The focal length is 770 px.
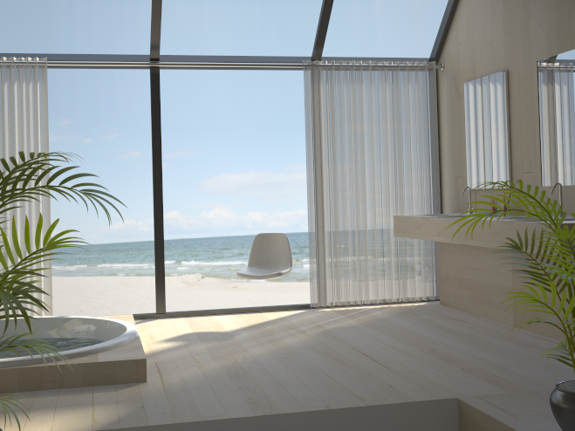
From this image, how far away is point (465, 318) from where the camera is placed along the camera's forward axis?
5.92 meters

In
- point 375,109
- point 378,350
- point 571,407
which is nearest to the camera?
point 571,407

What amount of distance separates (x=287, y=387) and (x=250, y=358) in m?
0.77

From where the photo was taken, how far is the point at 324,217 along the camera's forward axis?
6559 mm

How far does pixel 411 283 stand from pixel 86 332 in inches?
111

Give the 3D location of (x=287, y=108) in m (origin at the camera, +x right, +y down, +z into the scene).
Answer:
(0.00, -2.33, 16.73)

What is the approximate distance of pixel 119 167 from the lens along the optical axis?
1624 centimetres

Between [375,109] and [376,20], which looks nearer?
[375,109]

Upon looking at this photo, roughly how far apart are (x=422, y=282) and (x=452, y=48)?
202cm

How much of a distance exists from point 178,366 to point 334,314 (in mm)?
2068

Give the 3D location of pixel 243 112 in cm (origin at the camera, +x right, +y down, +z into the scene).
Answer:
(-97, -225, 1668)

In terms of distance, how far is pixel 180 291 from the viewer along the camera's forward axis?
16.6 meters

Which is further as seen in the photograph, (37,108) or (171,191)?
(171,191)

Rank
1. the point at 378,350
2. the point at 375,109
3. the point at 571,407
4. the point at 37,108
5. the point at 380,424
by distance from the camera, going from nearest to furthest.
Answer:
the point at 571,407
the point at 380,424
the point at 378,350
the point at 37,108
the point at 375,109

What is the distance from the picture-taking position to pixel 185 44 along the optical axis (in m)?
16.5

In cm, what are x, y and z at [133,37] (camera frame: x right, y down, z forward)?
(-328, -379, 1626)

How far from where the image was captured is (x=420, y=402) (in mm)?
3628

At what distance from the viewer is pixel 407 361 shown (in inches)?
176

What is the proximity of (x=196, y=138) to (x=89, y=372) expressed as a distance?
12790 millimetres

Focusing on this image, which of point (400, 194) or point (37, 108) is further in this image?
point (400, 194)

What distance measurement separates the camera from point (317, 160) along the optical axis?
21.4 ft

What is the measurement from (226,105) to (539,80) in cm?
1183

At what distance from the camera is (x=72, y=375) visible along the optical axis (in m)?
4.04
